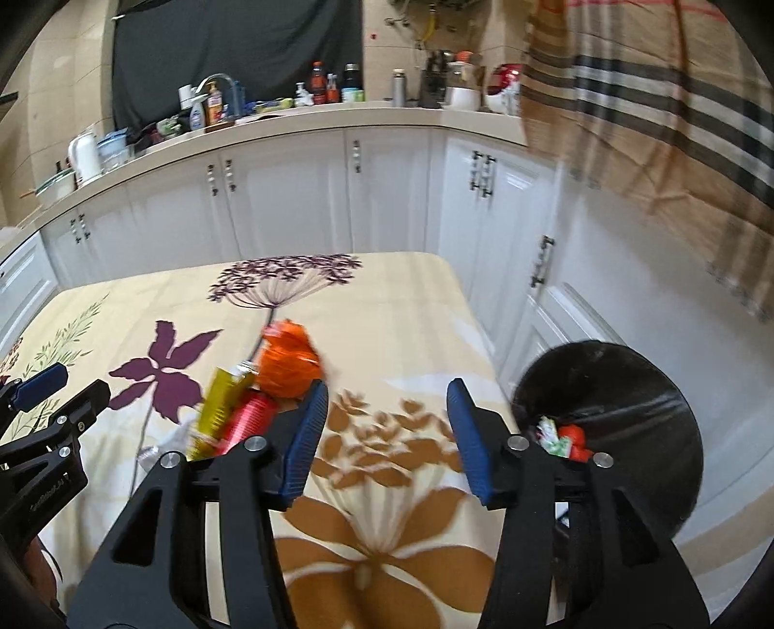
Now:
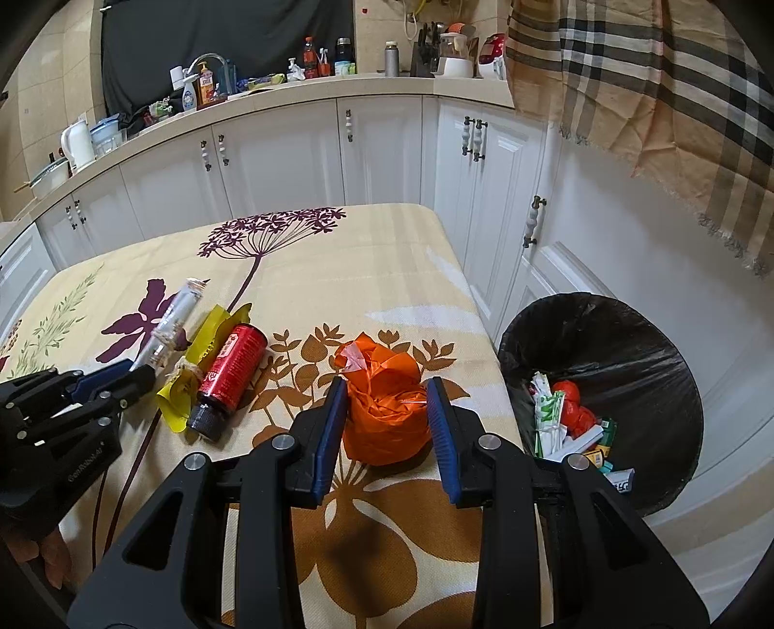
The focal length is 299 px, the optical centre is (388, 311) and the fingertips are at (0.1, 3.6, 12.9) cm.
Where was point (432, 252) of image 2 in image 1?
[451, 312]
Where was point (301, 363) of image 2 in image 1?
[325, 432]
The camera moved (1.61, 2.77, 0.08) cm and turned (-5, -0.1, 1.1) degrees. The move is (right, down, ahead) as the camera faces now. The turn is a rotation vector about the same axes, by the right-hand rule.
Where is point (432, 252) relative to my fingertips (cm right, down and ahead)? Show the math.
In image 1: (451, 312)
Lens distortion: small
Corrected for the turn = (451, 312) rotated by (5, 0.1, -1.1) degrees = (452, 285)
Parallax in y = 285 - 252 = 33 px
Pixels from centre = 285 - 311 = -26 px
Depth = (focal length * move down - pixels from centre * move ahead) / parallax = (299 * 2.77 - (-26) * 0.08) / 33 = (828.23 - (-2.08)) / 33 = 830.31 / 33 = 25.2 cm
Right of the camera = (x - centre x) * depth / focal length = (432 - 388) * 25.2 / 299 = 3.7 cm
Down from the camera = (y - centre y) * depth / focal length = (252 - 311) * 25.2 / 299 = -5.0 cm
Offset = (right, down, depth) - fingertips = (3.7, -5.0, 25.2) - (0.1, 3.6, 12.9) = (3.6, -8.6, 12.3) cm
Between the fingers? no
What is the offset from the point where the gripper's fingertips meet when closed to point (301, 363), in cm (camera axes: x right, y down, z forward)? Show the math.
In image 1: (325, 432)
Lens distortion: too large to triangulate
Estimated depth ≈ 17.1 cm
Right of the camera ≈ -5.2 cm
Down from the camera ≈ 3.1 cm
Offset = (right, down, depth) - fingertips = (-5.2, 3.1, 17.1) - (0.1, 3.6, 12.9) = (-5.3, -0.5, 4.2) cm
Between the fingers? no
